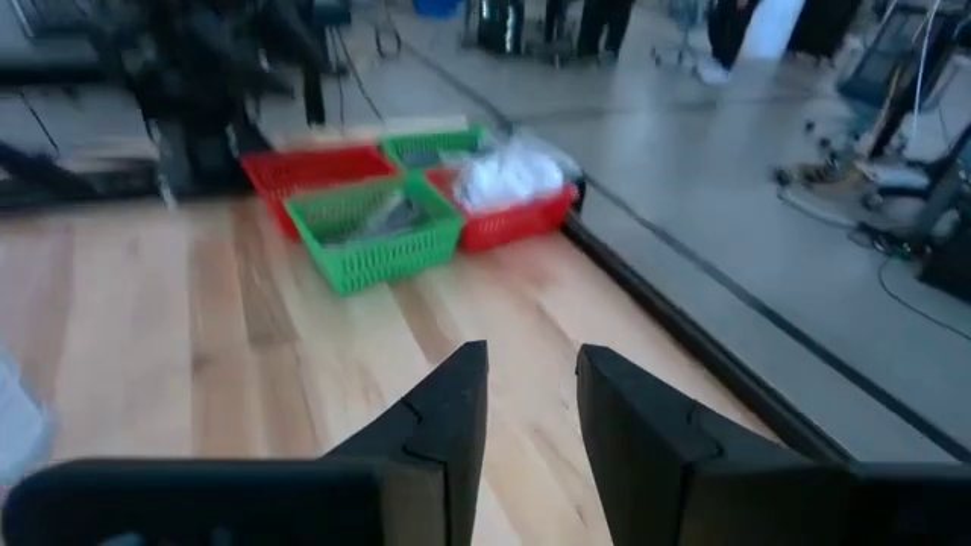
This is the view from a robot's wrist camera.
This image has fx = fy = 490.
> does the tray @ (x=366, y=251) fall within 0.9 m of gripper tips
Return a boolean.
true
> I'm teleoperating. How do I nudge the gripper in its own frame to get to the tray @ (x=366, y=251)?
left 0.120 m / down 0.082 m / forward 0.334 m
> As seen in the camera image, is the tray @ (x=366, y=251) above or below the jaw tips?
above
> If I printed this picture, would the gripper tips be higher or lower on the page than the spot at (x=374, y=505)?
higher
